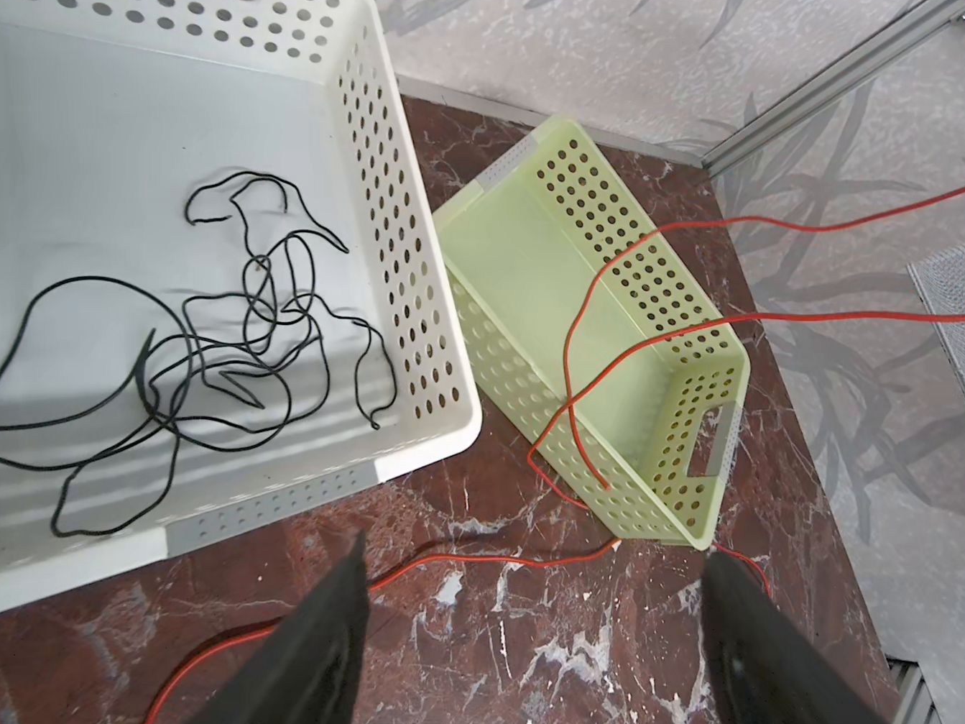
The white basket seen at 57,111 and the pale green basket seen at 545,215, which one is more close to the robot fingers?
Answer:
The white basket
